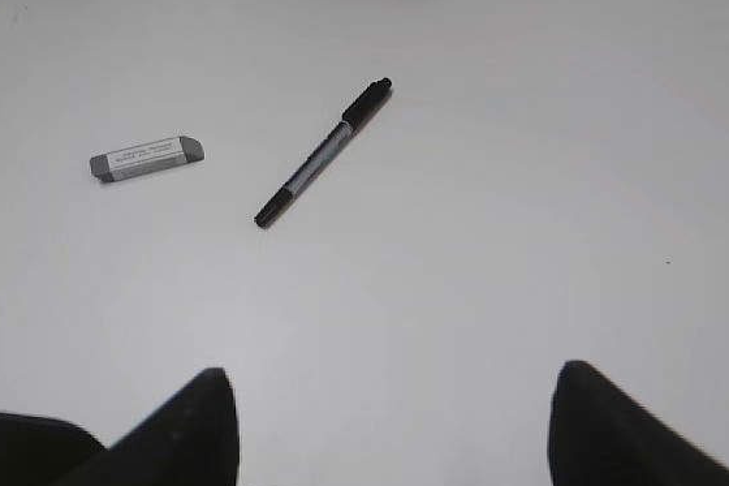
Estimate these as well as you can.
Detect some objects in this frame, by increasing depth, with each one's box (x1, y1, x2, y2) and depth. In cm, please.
- gray eraser: [90, 136, 204, 182], 38.7 cm
- black marker pen: [255, 78, 392, 228], 42.3 cm

